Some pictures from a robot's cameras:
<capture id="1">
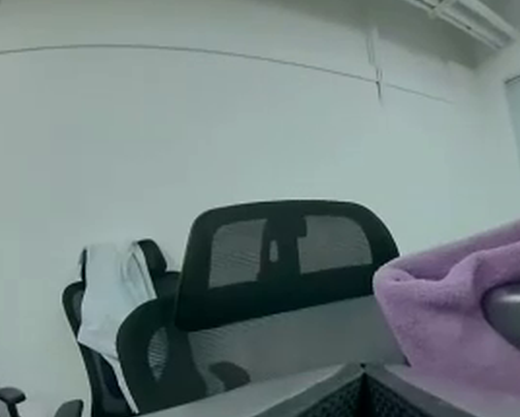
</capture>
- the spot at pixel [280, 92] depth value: 1.71 metres
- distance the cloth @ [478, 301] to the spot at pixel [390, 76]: 2.28 metres
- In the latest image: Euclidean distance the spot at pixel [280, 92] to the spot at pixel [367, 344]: 1.56 metres
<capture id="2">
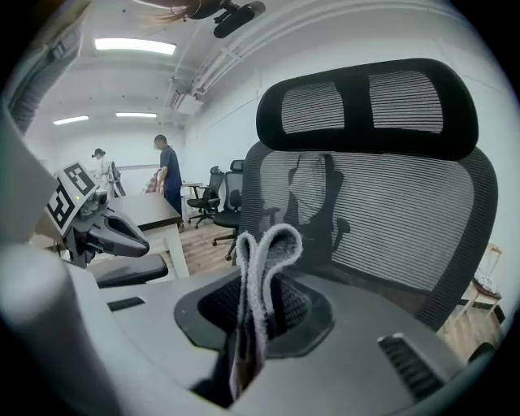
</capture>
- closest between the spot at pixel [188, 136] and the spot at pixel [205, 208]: the spot at pixel [205, 208]
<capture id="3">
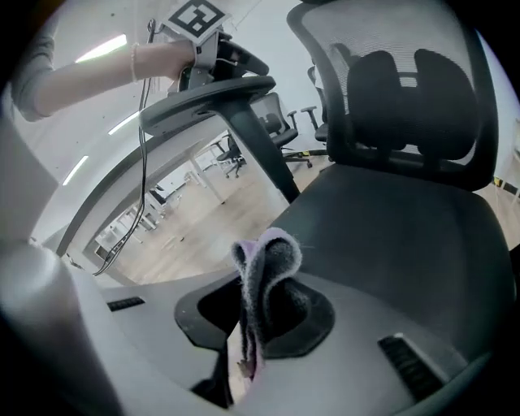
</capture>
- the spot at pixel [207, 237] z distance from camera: 1.16 metres
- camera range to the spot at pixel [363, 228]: 0.17 metres
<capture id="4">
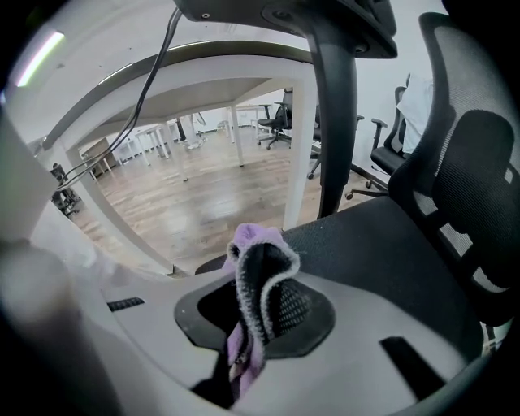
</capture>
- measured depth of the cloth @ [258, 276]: 0.09 metres
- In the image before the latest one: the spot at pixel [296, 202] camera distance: 0.27 metres
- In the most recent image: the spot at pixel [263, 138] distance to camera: 2.26 metres
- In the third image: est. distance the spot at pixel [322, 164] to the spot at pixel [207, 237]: 1.56 metres
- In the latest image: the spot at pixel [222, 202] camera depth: 0.97 metres
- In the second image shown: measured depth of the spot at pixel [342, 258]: 0.15 metres
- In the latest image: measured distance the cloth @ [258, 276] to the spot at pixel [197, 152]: 2.56 metres
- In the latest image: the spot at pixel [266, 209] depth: 0.90 metres
